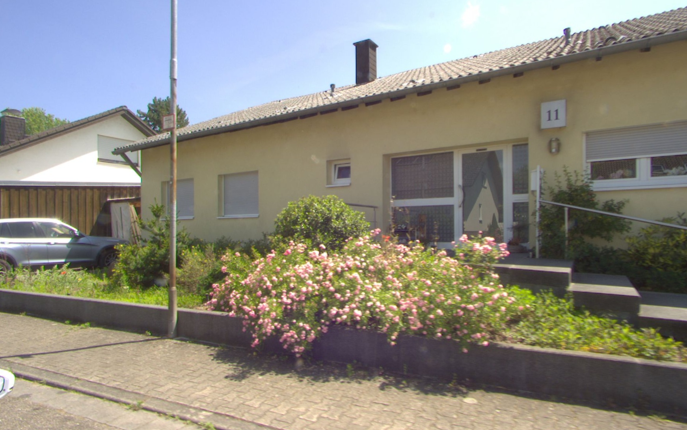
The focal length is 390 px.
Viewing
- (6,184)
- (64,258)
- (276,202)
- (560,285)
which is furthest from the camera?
(6,184)

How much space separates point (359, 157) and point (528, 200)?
3685 mm

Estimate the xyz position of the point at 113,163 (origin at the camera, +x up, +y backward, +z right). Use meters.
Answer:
(2.36, -18.99, -11.00)

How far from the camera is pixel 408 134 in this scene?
8195 mm

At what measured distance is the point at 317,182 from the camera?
9491mm

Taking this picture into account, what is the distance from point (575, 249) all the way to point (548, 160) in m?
1.59

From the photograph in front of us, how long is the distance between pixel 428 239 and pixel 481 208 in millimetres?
1282

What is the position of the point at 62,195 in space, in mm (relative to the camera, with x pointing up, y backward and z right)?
(678, -14369, -10124)

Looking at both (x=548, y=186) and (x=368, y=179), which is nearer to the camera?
(x=548, y=186)

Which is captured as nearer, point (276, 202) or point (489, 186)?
point (489, 186)

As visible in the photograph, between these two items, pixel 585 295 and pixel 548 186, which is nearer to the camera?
pixel 585 295

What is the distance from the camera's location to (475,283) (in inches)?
154

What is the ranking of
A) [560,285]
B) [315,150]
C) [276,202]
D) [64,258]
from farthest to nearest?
[64,258] → [276,202] → [315,150] → [560,285]

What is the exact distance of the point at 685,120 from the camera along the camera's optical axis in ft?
18.6

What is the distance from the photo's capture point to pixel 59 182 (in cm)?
1426

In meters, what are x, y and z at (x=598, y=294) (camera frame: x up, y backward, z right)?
(-0.79, -3.94, 2.67)

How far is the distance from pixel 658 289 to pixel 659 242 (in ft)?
2.49

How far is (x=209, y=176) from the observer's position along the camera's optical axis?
11694 mm

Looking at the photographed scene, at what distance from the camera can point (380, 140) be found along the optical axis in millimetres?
8554

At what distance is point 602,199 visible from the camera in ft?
20.5

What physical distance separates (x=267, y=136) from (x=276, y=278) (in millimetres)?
6328

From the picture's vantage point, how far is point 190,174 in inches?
474

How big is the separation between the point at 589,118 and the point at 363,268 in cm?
481
